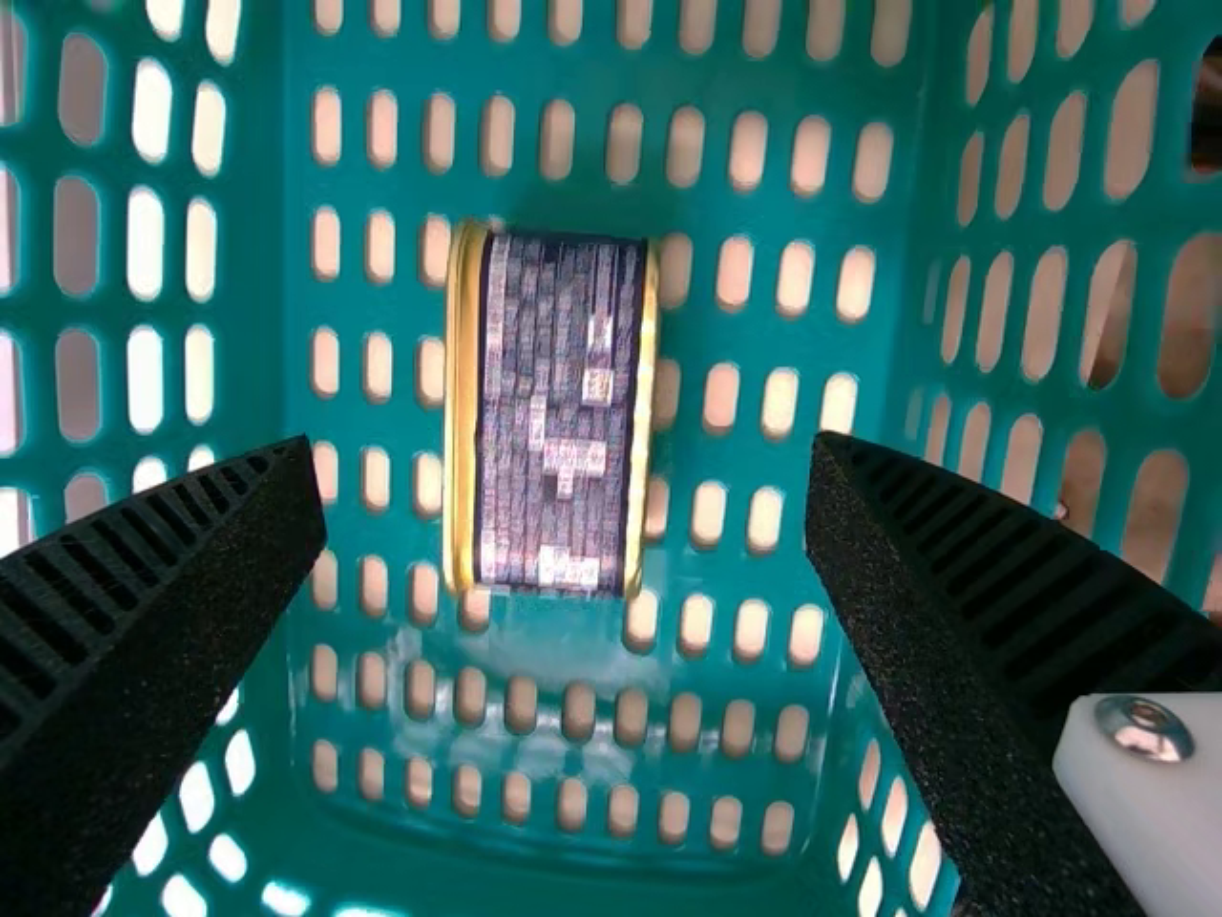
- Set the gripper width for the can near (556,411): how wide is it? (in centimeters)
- 5.1 centimeters
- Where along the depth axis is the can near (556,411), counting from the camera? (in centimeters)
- 18.5 centimeters
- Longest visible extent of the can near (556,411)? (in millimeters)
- 91 millimeters
